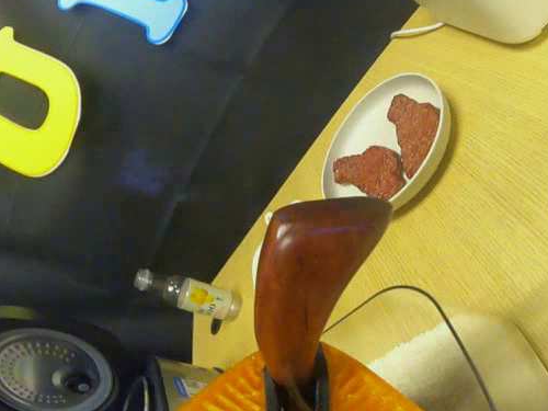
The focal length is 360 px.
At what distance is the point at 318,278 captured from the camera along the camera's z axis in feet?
0.286

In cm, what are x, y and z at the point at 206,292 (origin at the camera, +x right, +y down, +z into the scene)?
(-11.6, 16.8, 57.8)

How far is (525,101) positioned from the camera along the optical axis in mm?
255

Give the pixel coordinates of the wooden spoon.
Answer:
[306, 270]

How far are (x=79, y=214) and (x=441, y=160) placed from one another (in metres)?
0.739

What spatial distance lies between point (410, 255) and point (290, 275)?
270 mm

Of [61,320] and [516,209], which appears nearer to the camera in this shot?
[516,209]

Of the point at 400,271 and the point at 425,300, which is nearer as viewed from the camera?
the point at 425,300

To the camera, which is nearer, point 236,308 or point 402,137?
point 402,137

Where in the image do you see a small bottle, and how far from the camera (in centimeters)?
(192, 296), 56.4 centimeters

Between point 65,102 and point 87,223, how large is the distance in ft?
1.026

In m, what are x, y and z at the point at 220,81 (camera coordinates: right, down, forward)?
(-0.108, -0.277, 0.654)

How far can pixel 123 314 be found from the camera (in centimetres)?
85.8

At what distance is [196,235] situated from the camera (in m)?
0.794

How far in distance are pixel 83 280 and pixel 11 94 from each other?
1.791 ft

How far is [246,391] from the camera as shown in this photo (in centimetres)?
10.1

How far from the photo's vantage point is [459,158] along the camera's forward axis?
31.4 cm

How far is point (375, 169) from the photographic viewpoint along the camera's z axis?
403 millimetres

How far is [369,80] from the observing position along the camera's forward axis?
1.904 ft
